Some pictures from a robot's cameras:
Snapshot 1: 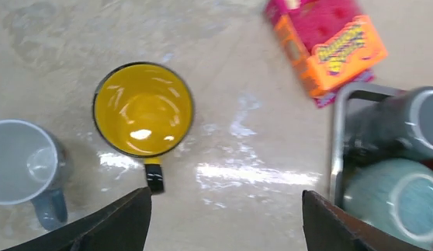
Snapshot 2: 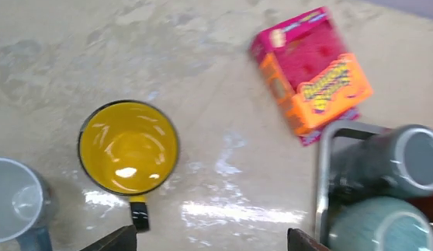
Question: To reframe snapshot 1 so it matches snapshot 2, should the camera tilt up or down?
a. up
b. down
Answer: a. up

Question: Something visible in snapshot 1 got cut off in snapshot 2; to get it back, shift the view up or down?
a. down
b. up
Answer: a. down

